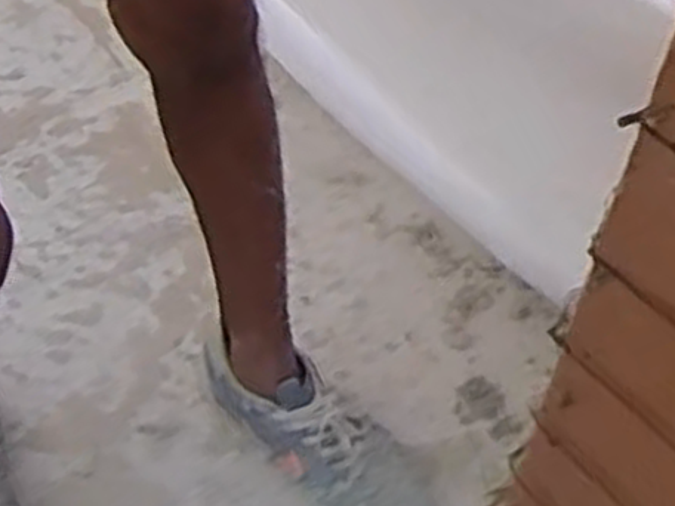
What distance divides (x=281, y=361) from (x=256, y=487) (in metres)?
0.131

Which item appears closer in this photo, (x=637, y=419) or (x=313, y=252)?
(x=637, y=419)

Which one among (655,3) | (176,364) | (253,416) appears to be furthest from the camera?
(176,364)

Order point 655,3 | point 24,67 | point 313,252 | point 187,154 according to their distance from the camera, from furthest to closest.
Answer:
point 24,67
point 313,252
point 187,154
point 655,3

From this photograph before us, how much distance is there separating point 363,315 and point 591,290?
0.560m

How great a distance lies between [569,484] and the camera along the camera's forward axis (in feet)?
2.697

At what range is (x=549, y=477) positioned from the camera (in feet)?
2.735

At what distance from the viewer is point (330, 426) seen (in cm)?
101.0

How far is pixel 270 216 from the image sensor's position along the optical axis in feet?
3.020

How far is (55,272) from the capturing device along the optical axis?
3.991 ft

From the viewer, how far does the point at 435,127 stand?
3.574ft

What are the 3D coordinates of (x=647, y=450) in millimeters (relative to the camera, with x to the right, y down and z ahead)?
(192, 122, 723)

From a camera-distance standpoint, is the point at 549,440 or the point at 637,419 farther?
the point at 549,440

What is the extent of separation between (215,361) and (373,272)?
233 millimetres

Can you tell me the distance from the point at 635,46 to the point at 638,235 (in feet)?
0.883

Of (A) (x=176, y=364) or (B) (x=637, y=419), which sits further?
(A) (x=176, y=364)

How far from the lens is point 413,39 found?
1.020 meters

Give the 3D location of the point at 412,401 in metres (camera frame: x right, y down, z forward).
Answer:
(0.073, 0.147, 1.130)

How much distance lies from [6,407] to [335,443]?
34.9 centimetres

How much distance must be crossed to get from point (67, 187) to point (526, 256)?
0.545 metres

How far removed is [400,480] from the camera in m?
1.033

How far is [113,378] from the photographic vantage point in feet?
3.706

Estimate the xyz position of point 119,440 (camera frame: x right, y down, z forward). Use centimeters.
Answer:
(-21.7, 18.4, 109.0)
